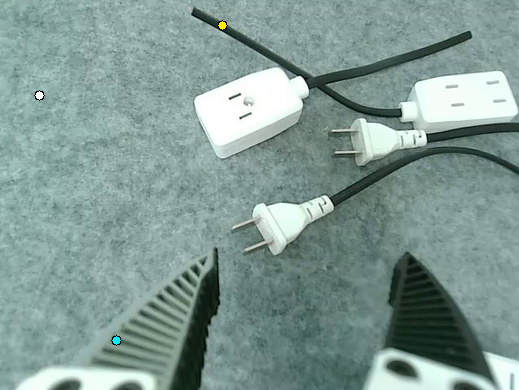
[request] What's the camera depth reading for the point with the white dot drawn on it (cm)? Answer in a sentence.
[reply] That's 16.5 cm.
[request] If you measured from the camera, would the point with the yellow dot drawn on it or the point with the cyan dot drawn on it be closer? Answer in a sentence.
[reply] It's the point with the cyan dot drawn on it.
